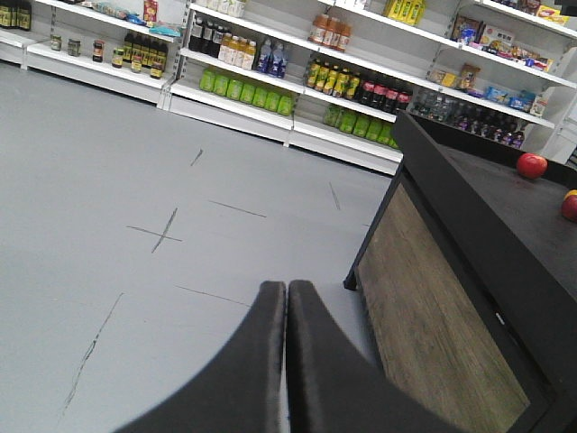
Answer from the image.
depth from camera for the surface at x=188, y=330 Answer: About 141.6 centimetres
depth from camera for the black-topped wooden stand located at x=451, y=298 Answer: About 101.5 centimetres
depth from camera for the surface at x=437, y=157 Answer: About 116.2 centimetres
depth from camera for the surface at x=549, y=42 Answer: About 336.6 centimetres
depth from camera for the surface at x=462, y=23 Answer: About 326.0 centimetres
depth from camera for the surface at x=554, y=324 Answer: About 65.4 centimetres
